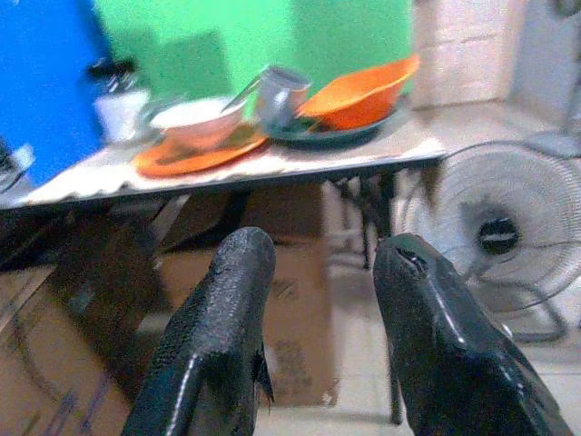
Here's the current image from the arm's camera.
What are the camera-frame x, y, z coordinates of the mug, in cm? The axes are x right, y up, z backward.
(-1.5, 20.5, -57.3)

